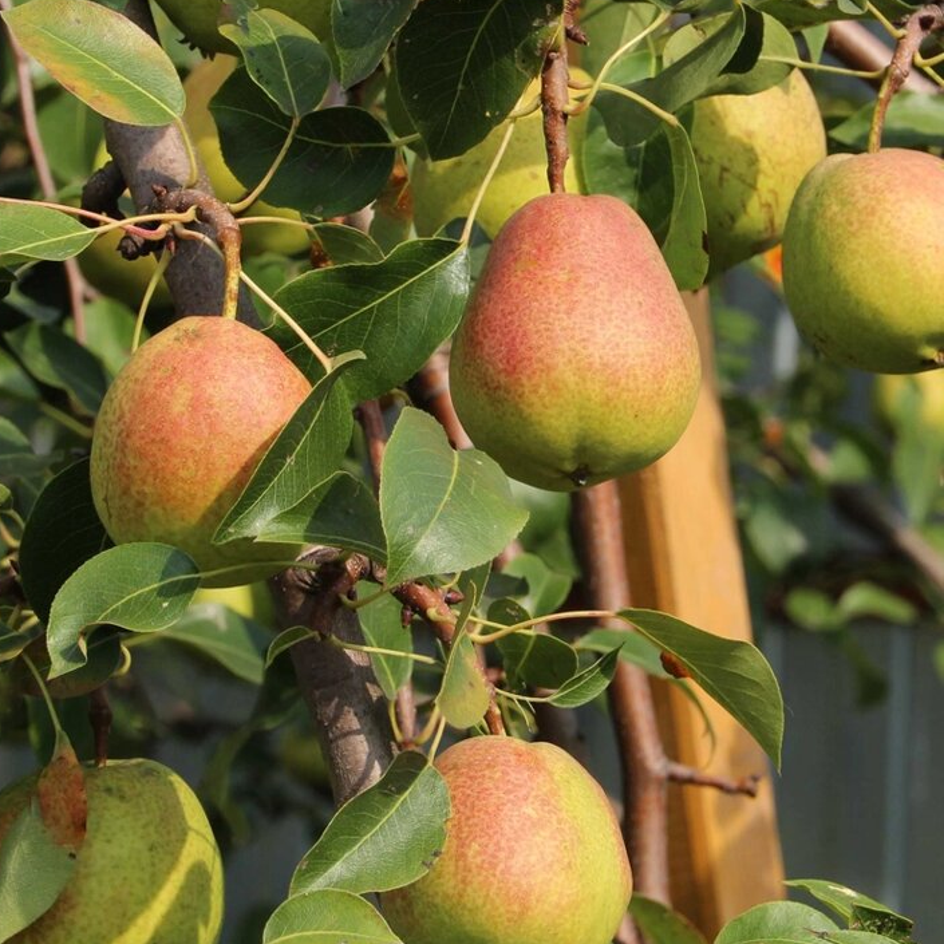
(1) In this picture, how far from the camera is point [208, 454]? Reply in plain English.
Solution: 29.1 inches.
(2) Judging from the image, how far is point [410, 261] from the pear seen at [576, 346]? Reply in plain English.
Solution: It's about 2.2 inches.
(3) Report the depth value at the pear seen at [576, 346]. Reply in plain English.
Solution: 30.3 inches, roughly.
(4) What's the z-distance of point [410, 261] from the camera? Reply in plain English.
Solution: Somewhere near 31.3 inches.
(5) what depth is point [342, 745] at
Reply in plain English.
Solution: 32.4 inches or so.
